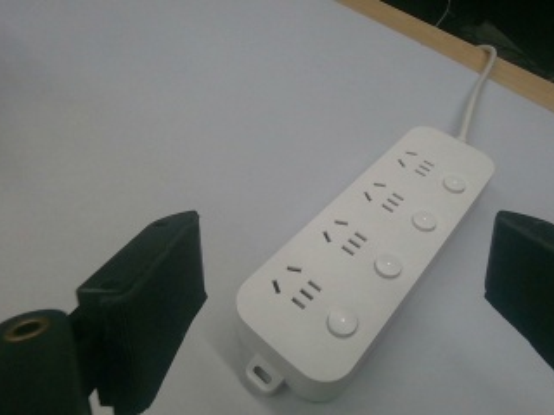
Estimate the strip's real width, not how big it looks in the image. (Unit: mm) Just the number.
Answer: 65
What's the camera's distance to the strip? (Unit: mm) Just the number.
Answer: 203
